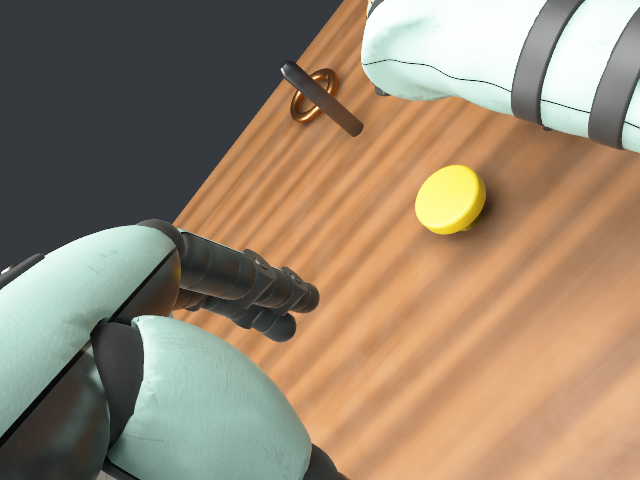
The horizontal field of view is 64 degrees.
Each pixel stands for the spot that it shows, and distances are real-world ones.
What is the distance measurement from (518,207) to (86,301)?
0.44 meters

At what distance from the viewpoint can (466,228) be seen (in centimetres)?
48.3

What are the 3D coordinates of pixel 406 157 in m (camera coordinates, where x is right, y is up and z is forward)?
(0.099, 0.095, 0.587)

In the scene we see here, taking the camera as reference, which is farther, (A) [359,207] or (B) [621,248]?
(A) [359,207]

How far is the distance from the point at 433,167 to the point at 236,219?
0.35 m

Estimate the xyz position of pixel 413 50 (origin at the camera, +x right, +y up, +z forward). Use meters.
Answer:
(0.054, 0.110, 0.298)

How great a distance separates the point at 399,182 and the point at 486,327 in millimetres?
209

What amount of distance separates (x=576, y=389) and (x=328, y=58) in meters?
0.62

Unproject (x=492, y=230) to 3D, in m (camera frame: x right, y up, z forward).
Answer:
(0.157, 0.009, 0.465)

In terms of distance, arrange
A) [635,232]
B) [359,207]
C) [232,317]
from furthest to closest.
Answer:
[359,207] > [635,232] > [232,317]

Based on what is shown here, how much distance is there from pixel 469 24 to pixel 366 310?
0.32 m

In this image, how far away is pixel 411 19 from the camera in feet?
0.93

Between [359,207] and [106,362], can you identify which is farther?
[359,207]

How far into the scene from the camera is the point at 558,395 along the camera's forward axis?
0.37m

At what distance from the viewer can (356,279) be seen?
1.830ft

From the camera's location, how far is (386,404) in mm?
463

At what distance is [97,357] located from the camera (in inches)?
2.83

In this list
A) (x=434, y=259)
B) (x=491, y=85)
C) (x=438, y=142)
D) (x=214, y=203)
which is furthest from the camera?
(x=214, y=203)

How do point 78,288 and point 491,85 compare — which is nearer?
point 78,288

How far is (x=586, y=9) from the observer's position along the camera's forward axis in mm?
240

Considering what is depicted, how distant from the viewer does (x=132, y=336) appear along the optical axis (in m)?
0.08

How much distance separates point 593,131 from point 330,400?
359mm

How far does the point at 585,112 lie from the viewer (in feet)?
0.80
